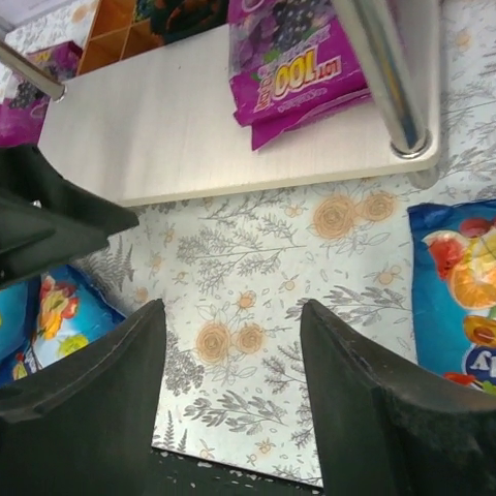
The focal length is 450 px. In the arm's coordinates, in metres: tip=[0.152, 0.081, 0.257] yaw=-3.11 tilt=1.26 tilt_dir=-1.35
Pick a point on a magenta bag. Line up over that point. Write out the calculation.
Magenta bag: at (299, 82)
Where the gripper would land: (399, 365)
Error right in the picture ≈ -0.024 m
Error up in the picture ≈ 0.202 m
Picture right, in the arm's axes = (cos(yaw), sin(yaw)) = (cos(-3.11), sin(-3.11)) = (-1.000, -0.032)
Picture up, in the arm's axes = (-sin(yaw), cos(yaw)) = (0.032, -1.000)
Move = error right * picture right + error up * picture up = -0.024 * (-1.000, -0.032) + 0.202 * (0.032, -1.000) = (0.030, -0.201) m
Goal = tip + move = (0.152, 0.081) + (0.030, -0.201) = (0.182, -0.120) m
Length of the move = sqrt(0.030^2 + (-0.201)^2) = 0.203 m
Lined up already (within 0.02 m)? 0.203 >= 0.02, so no
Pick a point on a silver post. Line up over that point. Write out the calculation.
Silver post: at (390, 72)
Where the gripper would land: (399, 365)
Error right in the picture ≈ 0.047 m, after correcting for the viewing angle (in raw pixels, the point is left of the landing spot)
Error up in the picture ≈ 0.151 m
Picture right, in the arm's axes = (cos(yaw), sin(yaw)) = (cos(-3.11), sin(-3.11)) = (-1.000, -0.032)
Picture up, in the arm's axes = (-sin(yaw), cos(yaw)) = (0.032, -1.000)
Move = error right * picture right + error up * picture up = 0.047 * (-1.000, -0.032) + 0.151 * (0.032, -1.000) = (-0.042, -0.153) m
Goal = tip + move = (0.152, 0.081) + (-0.042, -0.153) = (0.110, -0.072) m
Length of the move = sqrt((-0.042)^2 + (-0.153)^2) = 0.159 m
Lined up already (within 0.02 m)? 0.159 >= 0.02, so no
